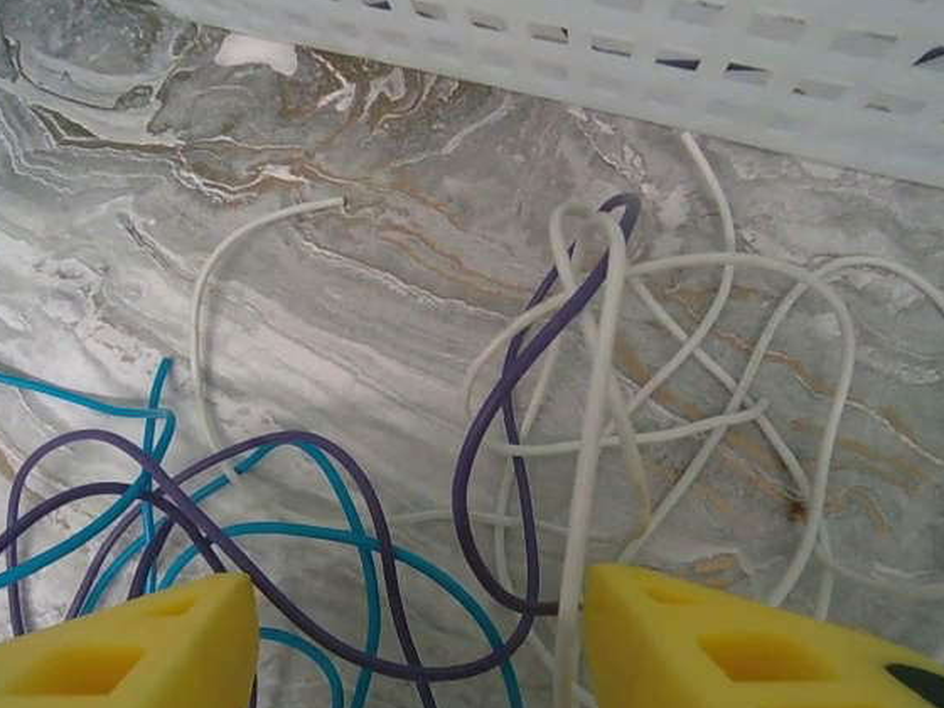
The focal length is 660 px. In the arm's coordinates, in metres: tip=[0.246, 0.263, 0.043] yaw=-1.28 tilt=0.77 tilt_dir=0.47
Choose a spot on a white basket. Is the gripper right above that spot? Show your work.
White basket: at (811, 46)
Where the gripper would land: (445, 592)
Offset right in the image ~ 0.057 m
Offset up in the image ~ 0.069 m
Image right, in the arm's axes = (cos(yaw), sin(yaw)) = (cos(-1.28), sin(-1.28)) = (0.287, -0.958)
Image up, in the arm's axes = (-sin(yaw), cos(yaw)) = (0.958, 0.287)
Move = offset right * image right + offset up * image up = 0.057 * (0.287, -0.958) + 0.069 * (0.958, 0.287) = (0.082, -0.035) m
Target = tip + move = (0.246, 0.263) + (0.082, -0.035) = (0.328, 0.228) m
Length of the move = sqrt(0.082**2 + (-0.035)**2) = 0.089 m
Lined up (within 0.02 m)? 0.089 >= 0.02, so no
